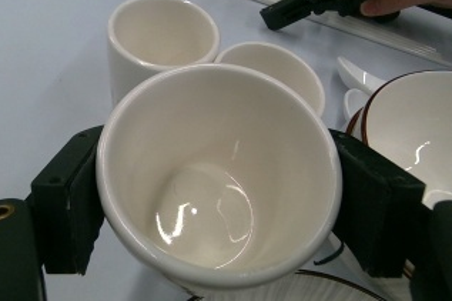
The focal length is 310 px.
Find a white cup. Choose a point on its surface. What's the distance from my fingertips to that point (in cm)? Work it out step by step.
Where the fingertips would meet: pixel (208, 150), depth ≈ 11.4 cm
White cup: pixel (164, 34), depth ≈ 20.0 cm
Ahead = object depth − fingertip depth = 20.0 − 11.4 = 8.6 cm
Right of the fingertips ≈ -2.1 cm
Down from the fingertips ≈ -6.9 cm
Total distance = √(ahead² + right² + down²) = √(8.6² + (-2.1)² + (-6.9)²) = 11.2 cm
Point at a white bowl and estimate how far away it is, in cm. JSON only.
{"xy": [418, 123], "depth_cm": 16.6}
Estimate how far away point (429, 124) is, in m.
0.167
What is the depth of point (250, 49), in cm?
17.6
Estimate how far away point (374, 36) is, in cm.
30.7
